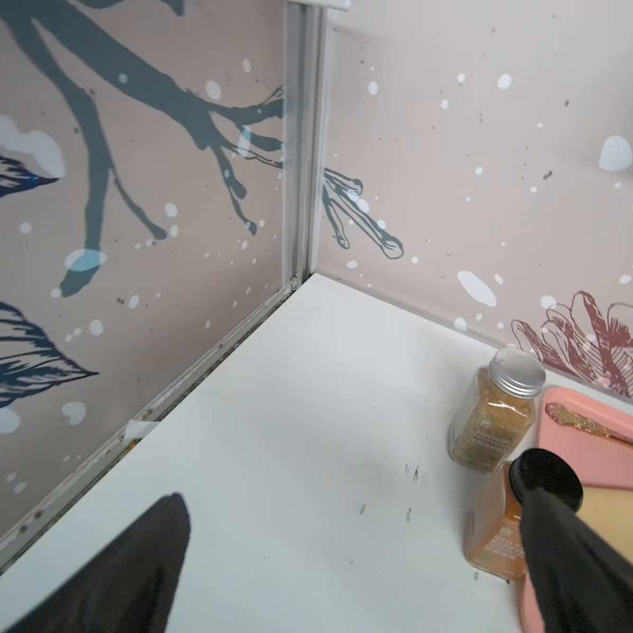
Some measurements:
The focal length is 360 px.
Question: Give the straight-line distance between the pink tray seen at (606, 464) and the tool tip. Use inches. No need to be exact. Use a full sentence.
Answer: Distance from the claw tips to the pink tray seen at (606, 464) is estimated at 15 inches.

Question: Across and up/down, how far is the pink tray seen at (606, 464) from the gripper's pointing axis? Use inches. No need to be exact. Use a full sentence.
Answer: To line the gripper up with the pink tray seen at (606, 464) in its own frame, it should move 10 inches to the right and 8 inches down.

